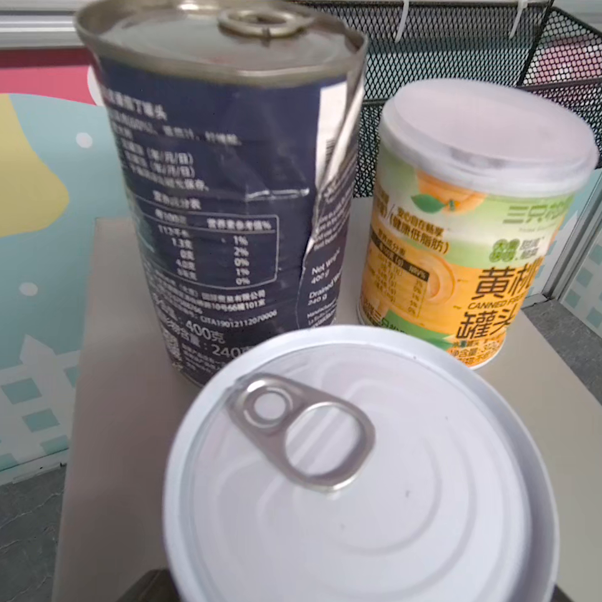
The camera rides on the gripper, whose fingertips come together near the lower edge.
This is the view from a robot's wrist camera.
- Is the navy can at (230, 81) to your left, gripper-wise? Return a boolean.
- true
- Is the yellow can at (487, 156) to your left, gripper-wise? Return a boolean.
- false
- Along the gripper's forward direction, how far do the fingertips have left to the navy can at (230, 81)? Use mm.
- approx. 47mm
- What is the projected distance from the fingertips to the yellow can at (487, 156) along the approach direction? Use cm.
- approx. 7.8cm
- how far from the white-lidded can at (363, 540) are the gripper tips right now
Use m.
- approx. 0.027m
